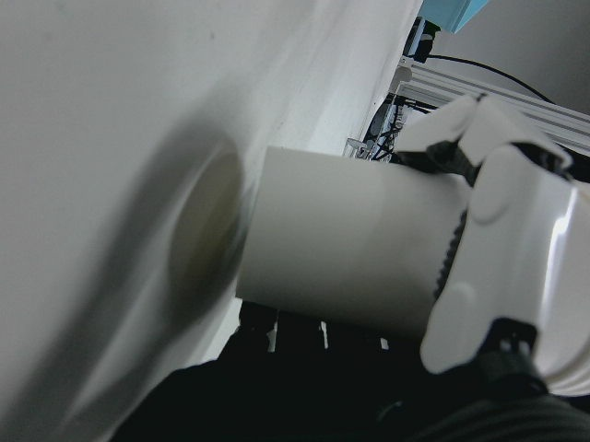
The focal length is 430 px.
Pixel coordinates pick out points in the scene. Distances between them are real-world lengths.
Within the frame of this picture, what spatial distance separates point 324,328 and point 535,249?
9.2cm

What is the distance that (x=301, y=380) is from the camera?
0.328 feet

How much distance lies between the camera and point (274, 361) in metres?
0.11

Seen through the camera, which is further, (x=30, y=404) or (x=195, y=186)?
(x=195, y=186)

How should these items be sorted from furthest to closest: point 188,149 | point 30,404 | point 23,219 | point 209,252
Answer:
1. point 209,252
2. point 188,149
3. point 30,404
4. point 23,219

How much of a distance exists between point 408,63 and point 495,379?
0.74 meters

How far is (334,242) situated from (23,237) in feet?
0.24

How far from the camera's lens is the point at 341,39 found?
0.813 feet

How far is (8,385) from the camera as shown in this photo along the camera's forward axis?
0.257 feet

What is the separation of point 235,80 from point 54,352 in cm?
8.4

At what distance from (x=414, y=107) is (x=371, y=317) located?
0.69 meters

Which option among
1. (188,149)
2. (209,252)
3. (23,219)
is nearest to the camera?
(23,219)

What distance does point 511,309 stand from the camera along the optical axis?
0.08 m

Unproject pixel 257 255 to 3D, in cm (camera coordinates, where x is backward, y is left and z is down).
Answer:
(-12.5, 1.1, 0.9)

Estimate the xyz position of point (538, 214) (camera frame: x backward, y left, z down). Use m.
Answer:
(-0.079, -0.045, -0.002)

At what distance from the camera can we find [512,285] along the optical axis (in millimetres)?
77

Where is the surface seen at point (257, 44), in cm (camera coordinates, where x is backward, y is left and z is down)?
(-13.1, 1.2, -5.5)

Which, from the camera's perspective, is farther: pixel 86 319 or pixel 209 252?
pixel 209 252

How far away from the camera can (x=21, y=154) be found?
0.06 meters

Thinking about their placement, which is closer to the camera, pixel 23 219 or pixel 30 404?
pixel 23 219

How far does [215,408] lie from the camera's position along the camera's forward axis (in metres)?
0.10

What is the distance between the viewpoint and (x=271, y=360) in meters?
0.11
